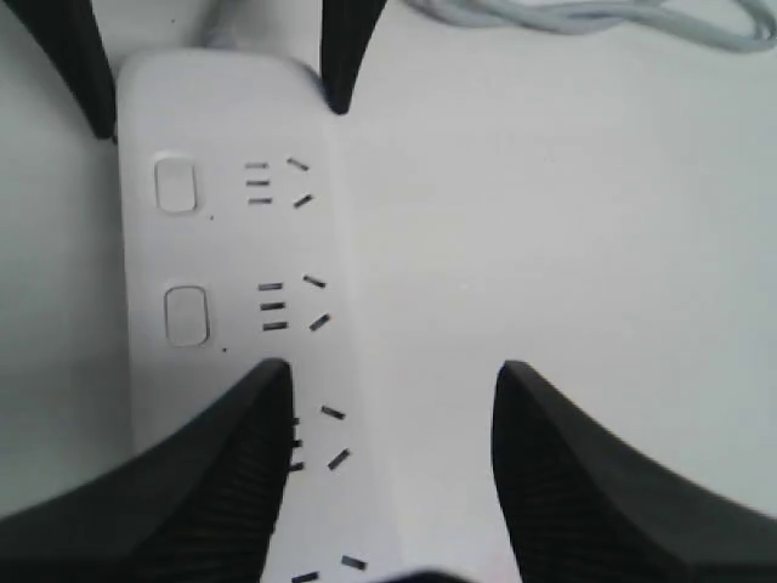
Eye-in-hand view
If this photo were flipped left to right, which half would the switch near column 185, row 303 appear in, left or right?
Right

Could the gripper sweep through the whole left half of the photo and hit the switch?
Yes

